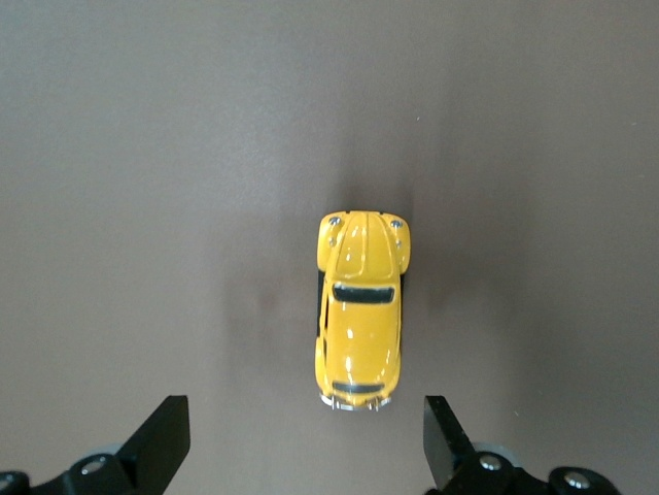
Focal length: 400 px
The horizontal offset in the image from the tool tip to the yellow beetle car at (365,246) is 2.6cm right.
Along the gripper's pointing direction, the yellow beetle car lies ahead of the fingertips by 3.7cm.
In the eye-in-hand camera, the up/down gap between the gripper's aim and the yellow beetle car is 6.2cm up.
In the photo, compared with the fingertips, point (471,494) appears lower.
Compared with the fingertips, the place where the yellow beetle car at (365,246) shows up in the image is higher.
